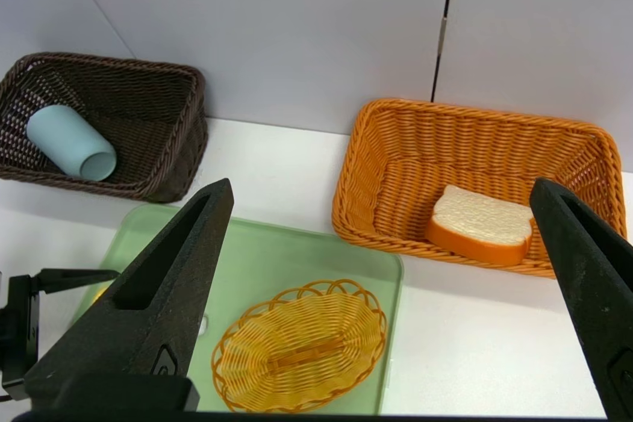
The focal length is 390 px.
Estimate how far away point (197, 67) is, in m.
0.518
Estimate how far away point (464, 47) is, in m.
0.404
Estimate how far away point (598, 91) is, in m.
0.414
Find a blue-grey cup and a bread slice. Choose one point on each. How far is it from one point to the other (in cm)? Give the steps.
Blue-grey cup: pixel (71, 142), depth ≈ 51.2 cm
Bread slice: pixel (478, 233), depth ≈ 38.0 cm
Offset in the image plane ≈ 50.3 cm
Depth offset = 51.2 − 38.0 = 13.2 cm
Distance = √(offset in the image plane² + depth offset²) = √(50.3² + 13.2²) = 52.0 cm
